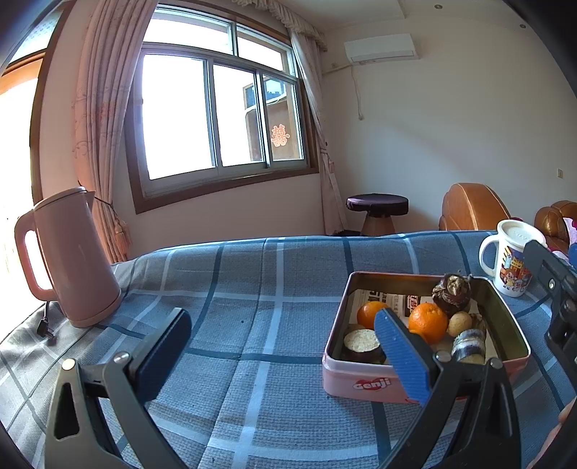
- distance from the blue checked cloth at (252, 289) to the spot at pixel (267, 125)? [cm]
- 171.0 cm
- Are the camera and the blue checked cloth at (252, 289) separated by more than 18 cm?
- Yes
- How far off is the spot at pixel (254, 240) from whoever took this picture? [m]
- 0.376 m
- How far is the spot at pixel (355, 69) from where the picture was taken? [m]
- 1.792 m
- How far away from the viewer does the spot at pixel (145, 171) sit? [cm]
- 95.5 cm
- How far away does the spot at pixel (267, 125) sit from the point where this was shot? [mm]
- 1643 mm
